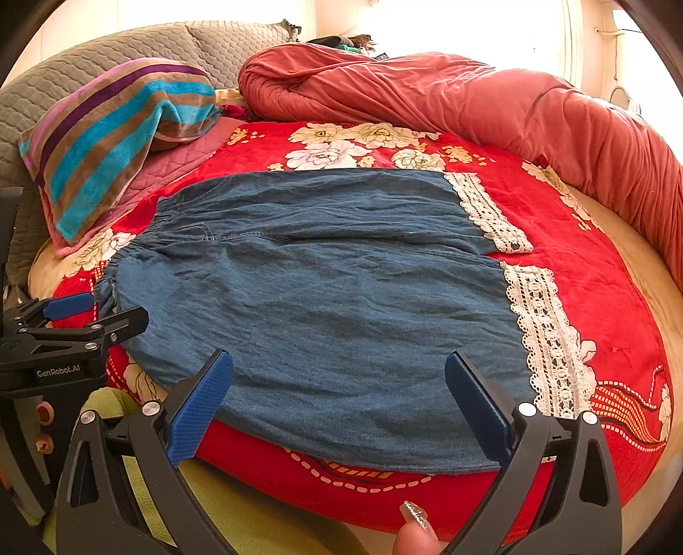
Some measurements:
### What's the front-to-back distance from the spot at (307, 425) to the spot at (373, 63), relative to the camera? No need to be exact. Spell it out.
Forty-four centimetres.

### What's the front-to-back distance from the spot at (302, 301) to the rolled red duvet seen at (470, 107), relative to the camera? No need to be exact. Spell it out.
Twenty-six centimetres.

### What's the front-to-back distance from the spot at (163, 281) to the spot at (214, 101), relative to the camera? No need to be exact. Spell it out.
Thirty-three centimetres.

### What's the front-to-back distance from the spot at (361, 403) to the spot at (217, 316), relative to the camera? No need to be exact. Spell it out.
Five centimetres.

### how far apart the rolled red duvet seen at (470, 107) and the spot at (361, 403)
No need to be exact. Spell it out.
Sixty-seven centimetres.

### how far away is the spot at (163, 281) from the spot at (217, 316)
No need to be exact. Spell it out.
Nine centimetres.

